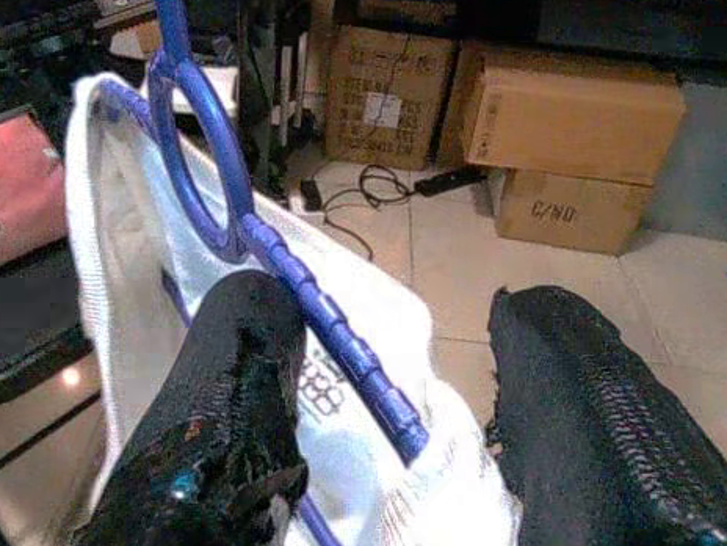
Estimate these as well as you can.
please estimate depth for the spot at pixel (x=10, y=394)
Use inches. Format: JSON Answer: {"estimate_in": 28.5}
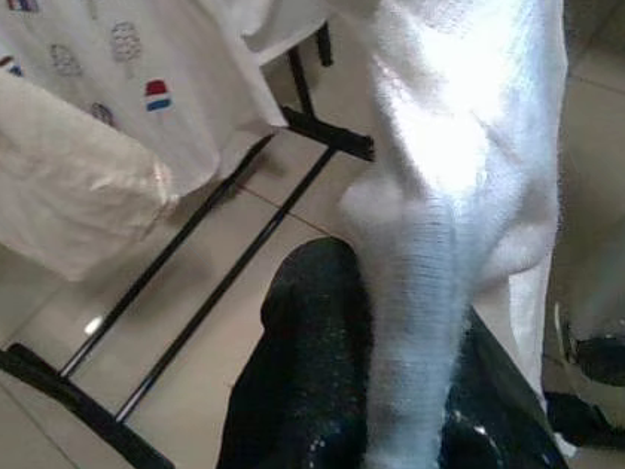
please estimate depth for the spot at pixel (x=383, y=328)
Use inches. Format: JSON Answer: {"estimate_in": 2.4}
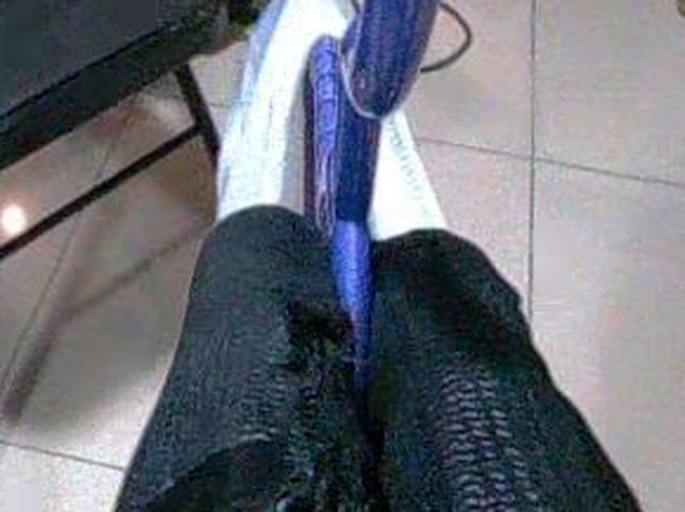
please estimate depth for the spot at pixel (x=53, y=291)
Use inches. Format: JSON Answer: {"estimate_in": 42.5}
